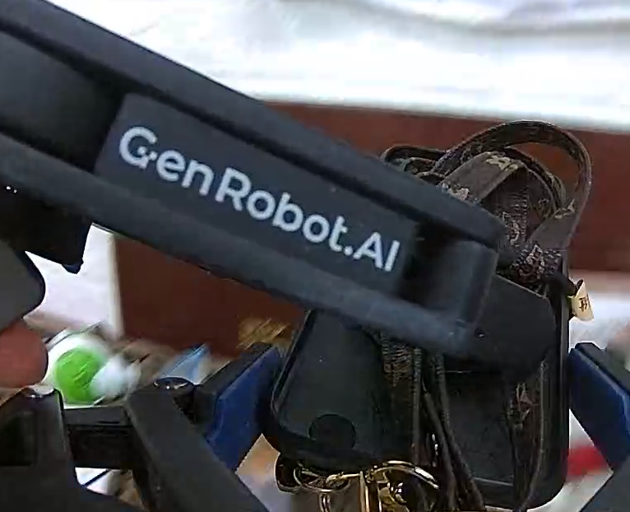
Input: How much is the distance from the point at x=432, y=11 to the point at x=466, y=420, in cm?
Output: approximately 40.8 centimetres
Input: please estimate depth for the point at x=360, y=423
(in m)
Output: approximately 0.115 metres
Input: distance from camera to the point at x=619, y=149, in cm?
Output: approximately 38.9 centimetres
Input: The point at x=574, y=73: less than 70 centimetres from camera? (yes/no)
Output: yes
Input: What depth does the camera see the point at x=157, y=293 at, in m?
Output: approximately 0.669 metres
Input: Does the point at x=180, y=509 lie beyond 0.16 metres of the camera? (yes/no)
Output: no
